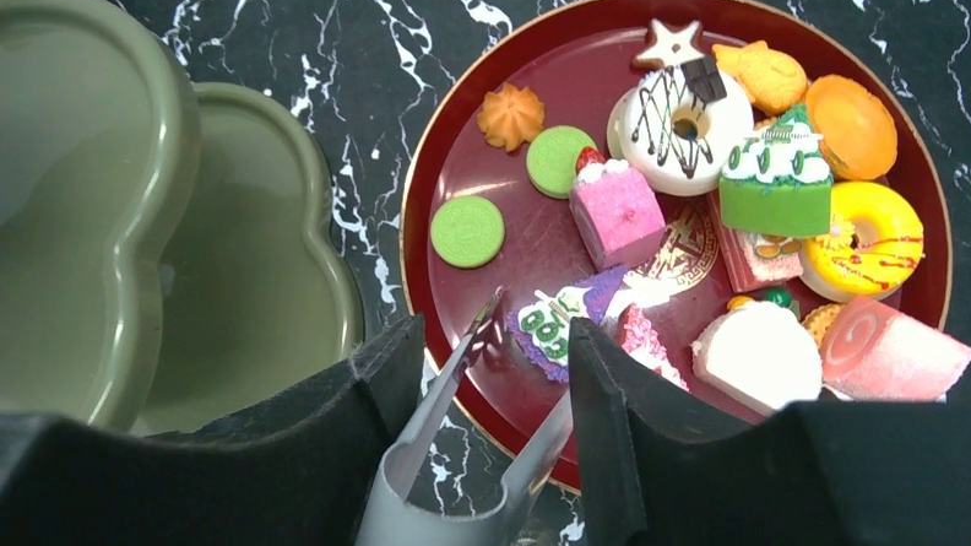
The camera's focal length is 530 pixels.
From the viewpoint of someone looking out from the camera, is the green cake near (777, 180) on their right or left? Right
In a NumPy image array indexed as img[row, col] with row 0 at the top, is the row index of the pink cake near (893, 360) smaller than that of the yellow donut? No
Would the pink cake near (893, 360) appear on the right or left if this photo were shown mirrored? Left
